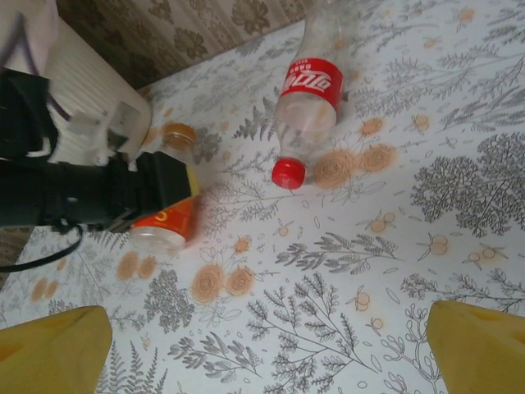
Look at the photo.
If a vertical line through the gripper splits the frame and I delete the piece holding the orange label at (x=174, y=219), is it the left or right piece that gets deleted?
left

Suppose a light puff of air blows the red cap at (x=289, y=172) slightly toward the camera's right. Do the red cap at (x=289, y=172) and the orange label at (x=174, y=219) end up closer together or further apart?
further apart

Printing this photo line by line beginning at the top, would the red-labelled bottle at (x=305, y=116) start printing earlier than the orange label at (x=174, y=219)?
yes

